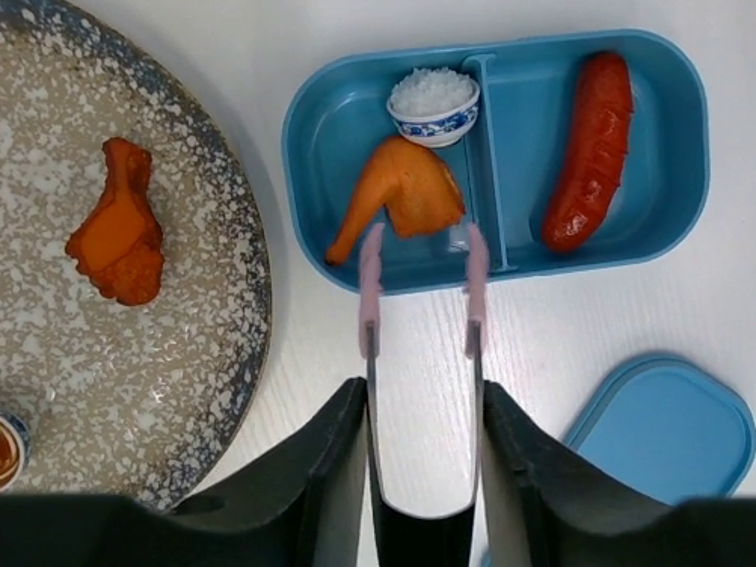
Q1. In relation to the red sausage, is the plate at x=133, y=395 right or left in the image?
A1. Left.

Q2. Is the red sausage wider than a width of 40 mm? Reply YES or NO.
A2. NO.

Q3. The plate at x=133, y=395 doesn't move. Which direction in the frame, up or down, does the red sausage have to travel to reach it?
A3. Down.

